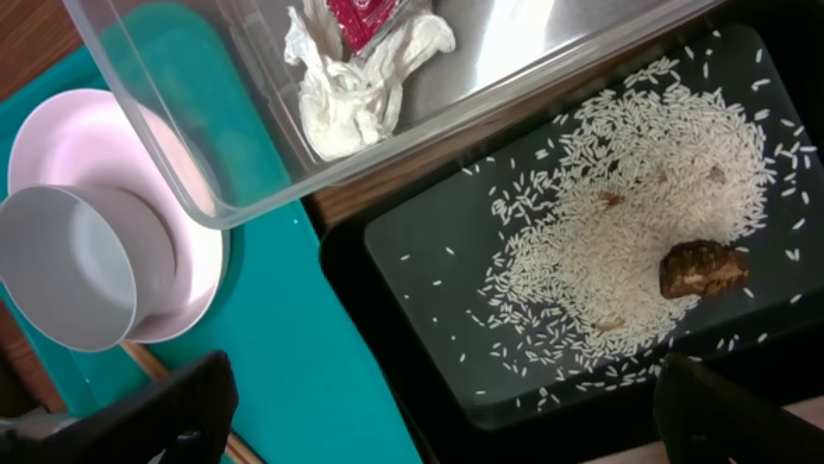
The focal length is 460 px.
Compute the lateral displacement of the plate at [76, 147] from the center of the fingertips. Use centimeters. It's 27 centimeters to the left.
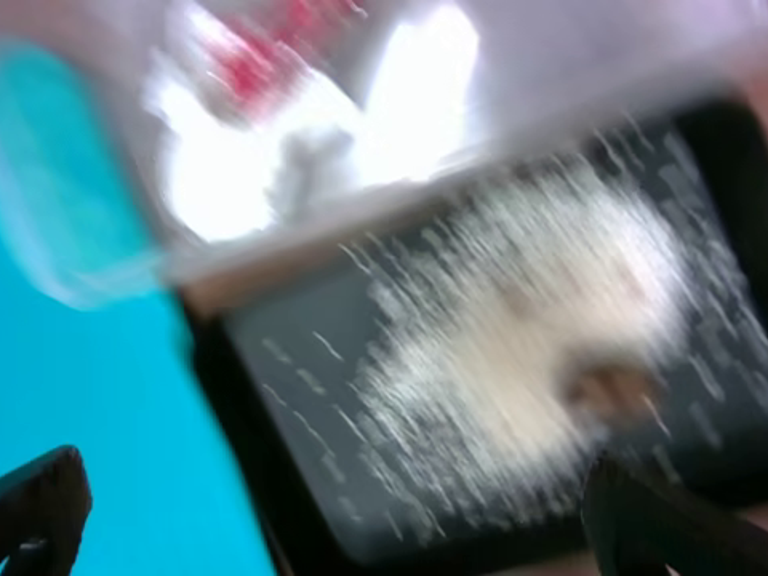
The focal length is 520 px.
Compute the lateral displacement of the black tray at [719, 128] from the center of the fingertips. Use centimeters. It's 17 centimeters to the right.
